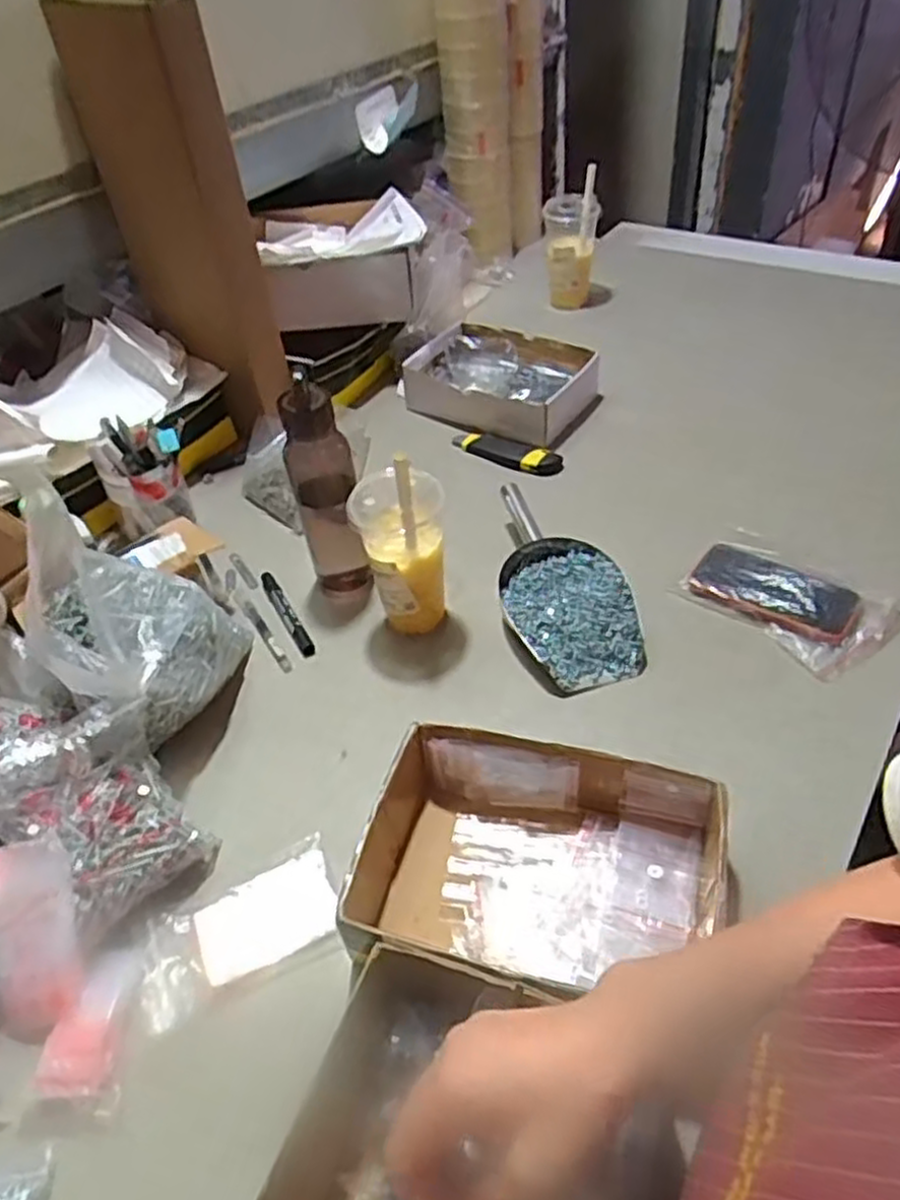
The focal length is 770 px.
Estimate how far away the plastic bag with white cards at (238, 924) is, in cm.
60.4
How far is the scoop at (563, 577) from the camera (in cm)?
82.9
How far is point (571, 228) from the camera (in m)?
1.282
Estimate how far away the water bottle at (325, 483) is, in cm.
81.0
